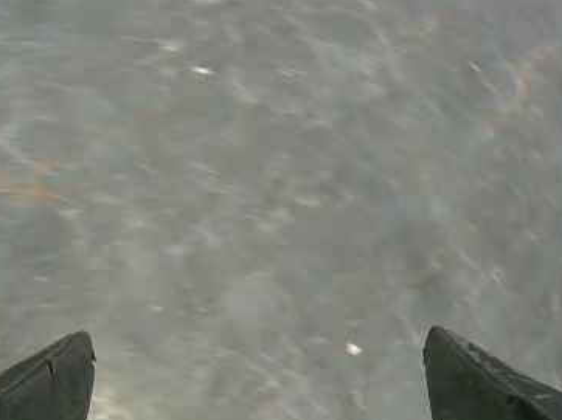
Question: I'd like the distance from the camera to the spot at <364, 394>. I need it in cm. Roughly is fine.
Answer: Close to 39 cm.

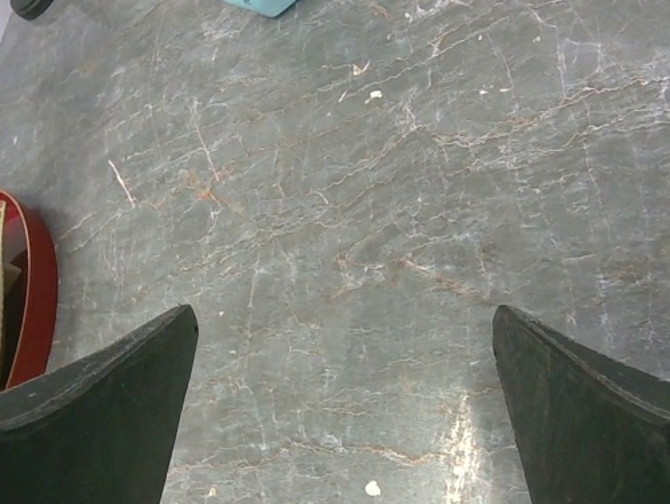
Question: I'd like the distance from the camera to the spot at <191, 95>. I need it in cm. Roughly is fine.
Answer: Close to 40 cm.

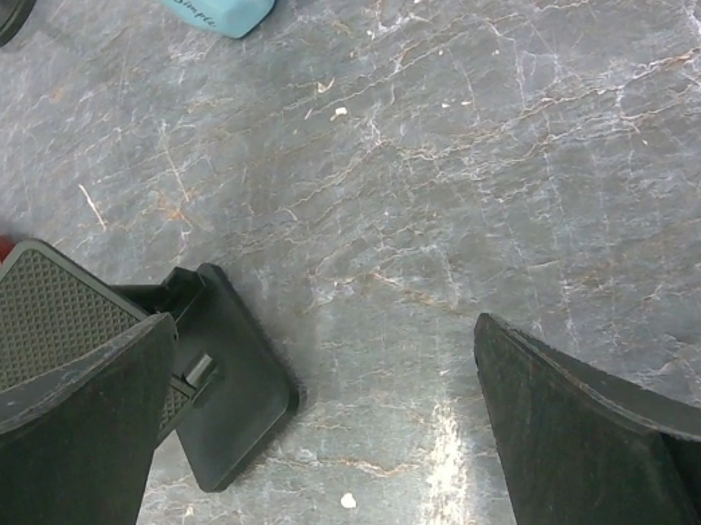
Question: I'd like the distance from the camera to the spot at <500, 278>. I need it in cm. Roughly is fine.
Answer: Close to 23 cm.

